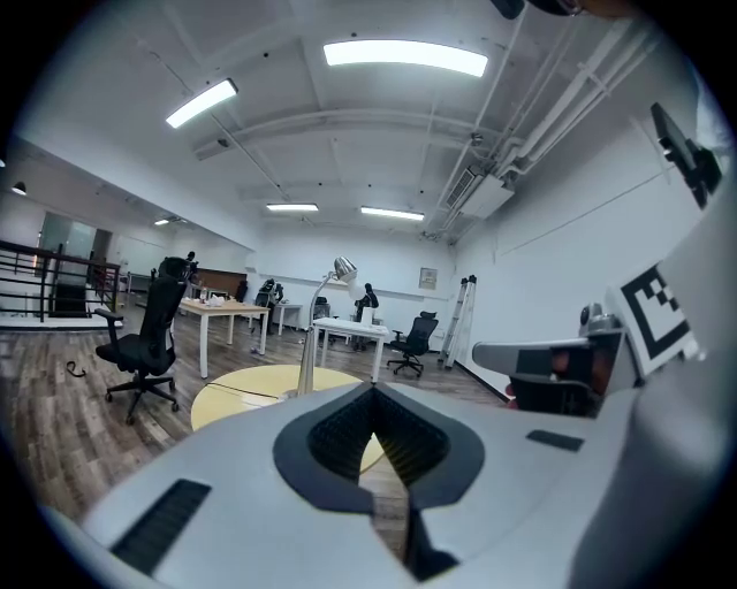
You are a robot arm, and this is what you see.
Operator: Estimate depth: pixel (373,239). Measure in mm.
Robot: About 4712 mm.
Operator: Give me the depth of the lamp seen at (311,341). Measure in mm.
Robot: 451 mm, roughly.
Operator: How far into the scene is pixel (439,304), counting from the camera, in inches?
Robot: 175.1 in from the camera.
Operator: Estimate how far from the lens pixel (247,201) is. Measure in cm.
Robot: It's roughly 384.7 cm from the lens.
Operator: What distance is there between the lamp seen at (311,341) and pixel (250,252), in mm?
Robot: It comes to 6034 mm.
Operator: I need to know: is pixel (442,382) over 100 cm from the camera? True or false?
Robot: True.
